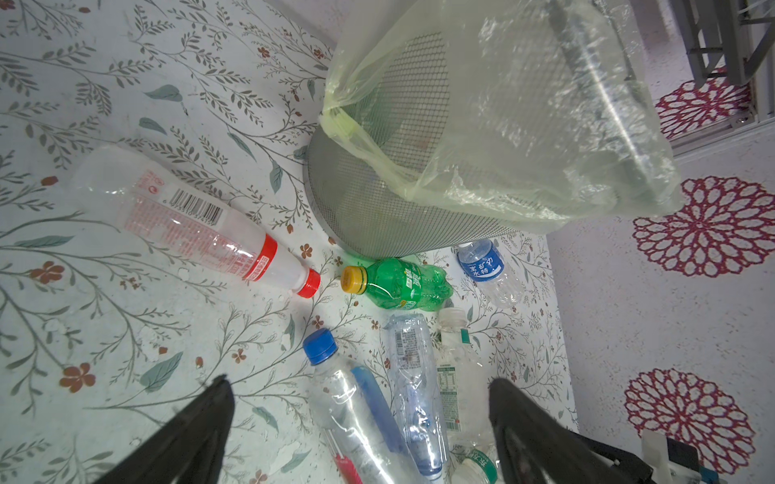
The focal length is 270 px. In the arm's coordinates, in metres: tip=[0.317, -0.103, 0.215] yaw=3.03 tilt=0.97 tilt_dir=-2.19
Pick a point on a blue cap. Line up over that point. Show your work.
Blue cap: pixel (319, 343)
Going straight down, the gripper lands at: (242, 361)
Gap right in the picture ≈ 0.059 m
Gap up in the picture ≈ 0.014 m
Picture right, in the arm's axes = (cos(yaw), sin(yaw)) = (cos(3.03), sin(3.03)) = (-0.994, 0.111)
Picture up, in the arm's axes = (-sin(yaw), cos(yaw)) = (-0.111, -0.994)
Move = gap right × picture right + gap up × picture up = 0.059 × (-0.994, 0.111) + 0.014 × (-0.111, -0.994) = (-0.060, -0.007) m
Goal = tip + move = (0.317, -0.103) + (-0.060, -0.007) = (0.257, -0.110) m
Length of the move = √((-0.060)² + (-0.007)²) = 0.060 m
Lined up to begin with (within 0.02 m)? 0.060 ≥ 0.02, so no
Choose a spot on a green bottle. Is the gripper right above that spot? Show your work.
Green bottle: pixel (402, 284)
Going straight down, the gripper lands at: (242, 361)
Gap right in the picture ≈ 0.158 m
Gap up in the picture ≈ 0.075 m
Picture right, in the arm's axes = (cos(yaw), sin(yaw)) = (cos(3.03), sin(3.03)) = (-0.994, 0.111)
Picture up, in the arm's axes = (-sin(yaw), cos(yaw)) = (-0.111, -0.994)
Move = gap right × picture right + gap up × picture up = 0.158 × (-0.994, 0.111) + 0.075 × (-0.111, -0.994) = (-0.165, -0.057) m
Goal = tip + move = (0.317, -0.103) + (-0.165, -0.057) = (0.152, -0.160) m
Length of the move = √((-0.165)² + (-0.057)²) = 0.175 m
Lined up (within 0.02 m)? 0.175 ≥ 0.02, so no
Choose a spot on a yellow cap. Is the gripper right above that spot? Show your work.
Yellow cap: pixel (353, 274)
Going straight down, the gripper lands at: (242, 361)
Gap right in the picture ≈ 0.098 m
Gap up in the picture ≈ 0.082 m
Picture right, in the arm's axes = (cos(yaw), sin(yaw)) = (cos(3.03), sin(3.03)) = (-0.994, 0.111)
Picture up, in the arm's axes = (-sin(yaw), cos(yaw)) = (-0.111, -0.994)
Move = gap right × picture right + gap up × picture up = 0.098 × (-0.994, 0.111) + 0.082 × (-0.111, -0.994) = (-0.107, -0.071) m
Goal = tip + move = (0.317, -0.103) + (-0.107, -0.071) = (0.210, -0.174) m
Length of the move = √((-0.107)² + (-0.071)²) = 0.128 m
Lined up (within 0.02 m)? 0.128 ≥ 0.02, so no
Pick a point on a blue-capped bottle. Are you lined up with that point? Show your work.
Blue-capped bottle: pixel (480, 259)
Going straight down, the gripper lands at: (242, 361)
Gap right in the picture ≈ 0.342 m
Gap up in the picture ≈ 0.135 m
Picture right, in the arm's axes = (cos(yaw), sin(yaw)) = (cos(3.03), sin(3.03)) = (-0.994, 0.111)
Picture up, in the arm's axes = (-sin(yaw), cos(yaw)) = (-0.111, -0.994)
Move = gap right × picture right + gap up × picture up = 0.342 × (-0.994, 0.111) + 0.135 × (-0.111, -0.994) = (-0.355, -0.096) m
Goal = tip + move = (0.317, -0.103) + (-0.355, -0.096) = (-0.038, -0.199) m
Length of the move = √((-0.355)² + (-0.096)²) = 0.368 m
Lined up (within 0.02 m)? 0.368 ≥ 0.02, so no
